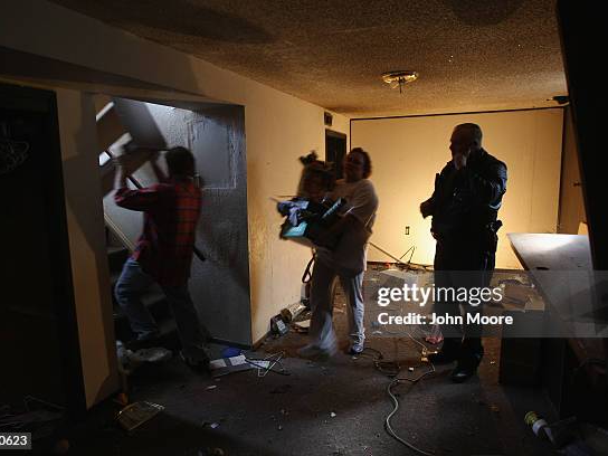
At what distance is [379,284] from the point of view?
4.51 metres

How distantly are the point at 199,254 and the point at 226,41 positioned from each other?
5.12 ft

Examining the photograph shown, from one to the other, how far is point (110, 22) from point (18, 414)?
7.26 ft

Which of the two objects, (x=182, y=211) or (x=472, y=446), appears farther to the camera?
(x=182, y=211)

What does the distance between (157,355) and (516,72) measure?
3278 mm

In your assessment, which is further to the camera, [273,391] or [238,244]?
[238,244]

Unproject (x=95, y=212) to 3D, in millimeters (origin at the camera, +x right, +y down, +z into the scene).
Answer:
(-1145, -83, 2147)

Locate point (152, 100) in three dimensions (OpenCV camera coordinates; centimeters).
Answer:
(-89, -75, 229)

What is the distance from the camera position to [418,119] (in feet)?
16.9

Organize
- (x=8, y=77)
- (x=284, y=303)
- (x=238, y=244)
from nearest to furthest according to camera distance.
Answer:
(x=8, y=77)
(x=238, y=244)
(x=284, y=303)

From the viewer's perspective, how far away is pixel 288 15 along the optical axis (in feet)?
5.53

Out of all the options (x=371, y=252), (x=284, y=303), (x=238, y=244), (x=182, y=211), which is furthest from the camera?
(x=371, y=252)

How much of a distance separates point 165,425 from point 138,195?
4.36ft

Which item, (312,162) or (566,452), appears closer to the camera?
(566,452)

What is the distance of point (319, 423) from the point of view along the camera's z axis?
2.14 metres

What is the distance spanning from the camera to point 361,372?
2.67 meters

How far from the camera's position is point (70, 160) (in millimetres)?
1983

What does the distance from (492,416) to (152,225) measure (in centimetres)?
232

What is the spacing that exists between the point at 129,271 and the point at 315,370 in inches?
57.5

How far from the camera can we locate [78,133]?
2.02m

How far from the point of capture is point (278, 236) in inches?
137

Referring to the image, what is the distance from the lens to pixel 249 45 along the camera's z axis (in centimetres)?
209

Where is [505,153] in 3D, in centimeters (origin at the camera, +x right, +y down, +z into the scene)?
(248, -92, 483)
